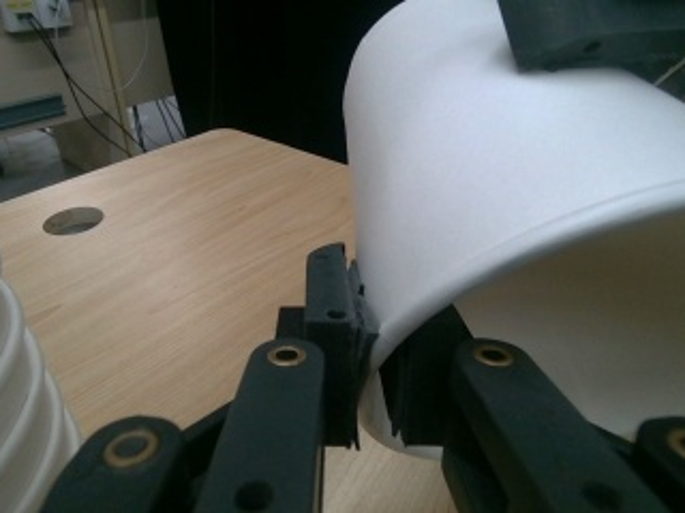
Q1. distance camera the surface at <576, 340>
(Unit: meters)
A1. 0.156

Q2. Which sits further from the lens, the surface at <311, 118> or the rim wall near <405, 323>?
A2. surface at <311, 118>

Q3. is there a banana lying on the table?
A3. no, there's no banana in view.

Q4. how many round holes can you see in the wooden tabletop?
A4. just one

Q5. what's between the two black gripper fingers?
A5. the edge of a big white curved object is between the fingers.

Q6. How much distance separates the camera from the surface at <559, 311>? (Unit: meters)
A6. 0.160

